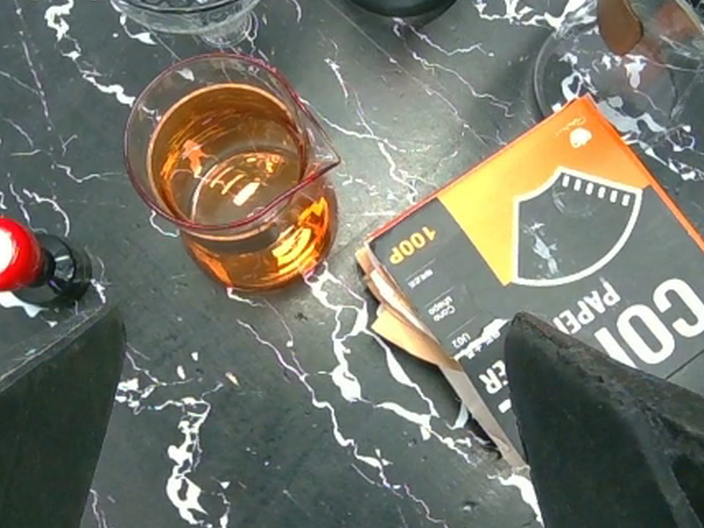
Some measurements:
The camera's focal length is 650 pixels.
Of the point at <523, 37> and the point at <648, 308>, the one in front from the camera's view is the point at <648, 308>.
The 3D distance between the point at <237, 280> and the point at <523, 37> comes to 8.8 inches.
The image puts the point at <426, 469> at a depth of 13.8 inches.
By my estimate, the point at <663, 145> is 14.9 inches from the camera.
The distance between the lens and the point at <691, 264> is 12.3 inches.
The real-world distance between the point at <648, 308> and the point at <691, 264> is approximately 1.2 inches.
